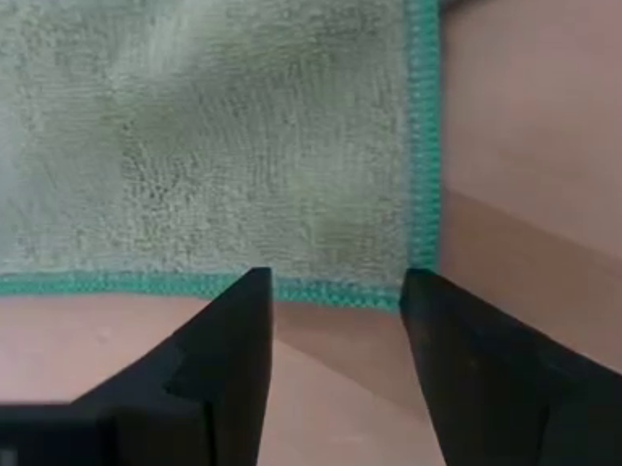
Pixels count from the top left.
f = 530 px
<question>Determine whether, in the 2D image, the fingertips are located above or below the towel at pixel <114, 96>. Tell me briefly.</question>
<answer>The fingertips appear below the towel at pixel <114, 96> in the 2D image.</answer>
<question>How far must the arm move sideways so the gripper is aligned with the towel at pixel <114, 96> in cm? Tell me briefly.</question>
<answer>Close to 5.6 cm left.</answer>
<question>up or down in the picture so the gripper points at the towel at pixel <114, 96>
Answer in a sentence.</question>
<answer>It's up.</answer>
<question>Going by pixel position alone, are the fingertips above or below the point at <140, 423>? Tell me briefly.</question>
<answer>The fingertips appear above the point at <140, 423> in the picture.</answer>
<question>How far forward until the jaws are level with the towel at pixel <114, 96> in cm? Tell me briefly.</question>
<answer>The towel at pixel <114, 96>: 3.1 cm.</answer>
